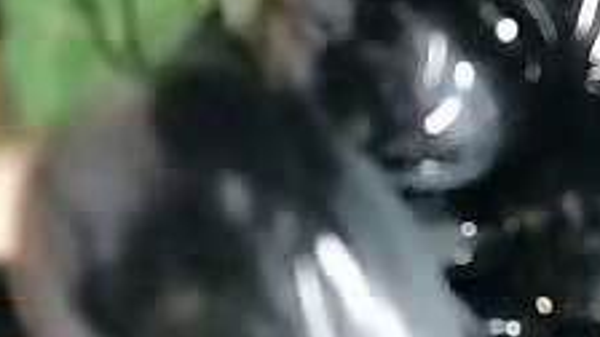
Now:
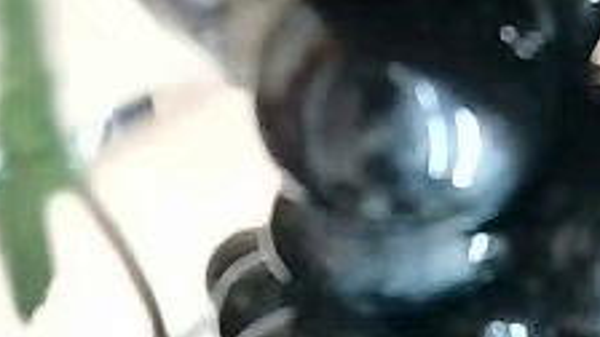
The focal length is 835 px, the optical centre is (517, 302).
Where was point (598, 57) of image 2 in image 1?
moved
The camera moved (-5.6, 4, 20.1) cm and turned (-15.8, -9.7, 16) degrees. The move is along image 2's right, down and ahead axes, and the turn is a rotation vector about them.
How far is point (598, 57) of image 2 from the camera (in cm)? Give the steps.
In image 1: it moved, so can't triangulate
Estimated depth ~ 8.8 cm
